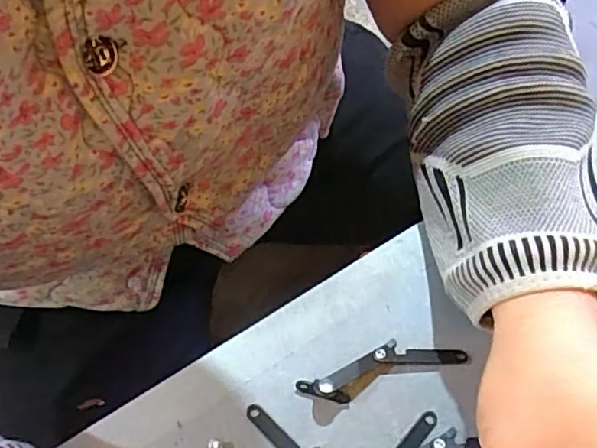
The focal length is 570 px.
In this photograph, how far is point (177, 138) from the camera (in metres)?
0.283

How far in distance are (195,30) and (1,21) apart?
2.92 inches

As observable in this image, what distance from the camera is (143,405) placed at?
29.9 cm

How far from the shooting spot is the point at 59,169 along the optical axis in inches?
10.09

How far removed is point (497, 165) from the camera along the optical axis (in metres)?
0.277

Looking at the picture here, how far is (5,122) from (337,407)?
0.681 feet

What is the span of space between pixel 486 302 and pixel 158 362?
303 mm

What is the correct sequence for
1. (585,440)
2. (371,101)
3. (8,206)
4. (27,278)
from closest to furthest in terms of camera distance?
1. (585,440)
2. (8,206)
3. (27,278)
4. (371,101)

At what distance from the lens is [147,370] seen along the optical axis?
464mm

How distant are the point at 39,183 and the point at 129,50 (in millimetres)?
72

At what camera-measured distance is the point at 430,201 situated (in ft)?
1.050

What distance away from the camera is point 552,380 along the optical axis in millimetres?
217

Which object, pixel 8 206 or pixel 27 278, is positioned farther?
pixel 27 278

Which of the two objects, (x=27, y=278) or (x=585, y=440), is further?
(x=27, y=278)

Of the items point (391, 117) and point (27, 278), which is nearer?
point (27, 278)

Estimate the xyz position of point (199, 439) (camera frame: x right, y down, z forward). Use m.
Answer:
(-0.051, 0.111, 0.294)

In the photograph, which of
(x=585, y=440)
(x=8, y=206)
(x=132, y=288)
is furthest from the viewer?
(x=132, y=288)

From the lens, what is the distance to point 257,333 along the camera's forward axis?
314 millimetres

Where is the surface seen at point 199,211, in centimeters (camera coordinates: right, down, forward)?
(-6.0, -0.8, 34.7)

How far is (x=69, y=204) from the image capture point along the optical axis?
10.91 inches

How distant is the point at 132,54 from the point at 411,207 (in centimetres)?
31.9

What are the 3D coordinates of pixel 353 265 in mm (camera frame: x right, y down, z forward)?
(32, 24, 329)

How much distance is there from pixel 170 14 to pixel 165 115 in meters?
0.047
